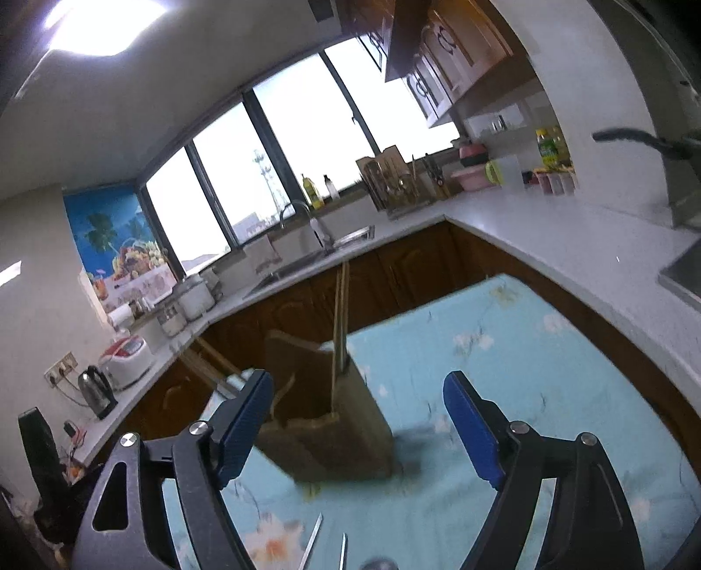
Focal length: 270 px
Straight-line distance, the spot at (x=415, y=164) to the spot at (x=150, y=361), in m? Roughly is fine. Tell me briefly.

Estimated: 1.8 meters.

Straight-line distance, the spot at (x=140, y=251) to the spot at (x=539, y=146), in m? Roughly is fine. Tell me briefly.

Estimated: 2.7 meters.

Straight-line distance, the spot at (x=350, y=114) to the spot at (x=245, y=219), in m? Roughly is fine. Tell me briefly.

Estimated: 1.1 meters.

